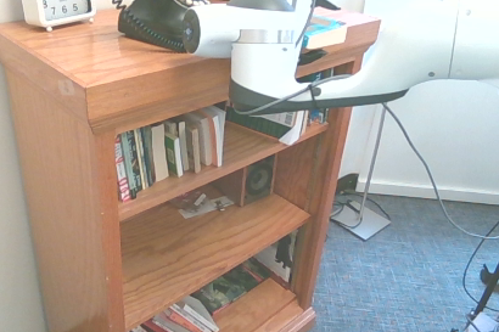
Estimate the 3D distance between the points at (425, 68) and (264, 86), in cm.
21.4
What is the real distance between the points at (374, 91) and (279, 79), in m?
0.14
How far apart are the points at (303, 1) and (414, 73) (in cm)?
31.1
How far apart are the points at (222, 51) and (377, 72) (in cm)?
24.8
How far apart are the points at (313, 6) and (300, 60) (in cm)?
10.2
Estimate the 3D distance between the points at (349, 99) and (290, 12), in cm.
15.0
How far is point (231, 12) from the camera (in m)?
0.72
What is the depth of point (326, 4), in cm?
91.6
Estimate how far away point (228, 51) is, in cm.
78.4
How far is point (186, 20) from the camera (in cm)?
76.3
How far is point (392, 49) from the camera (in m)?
0.61
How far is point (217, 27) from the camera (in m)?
0.73
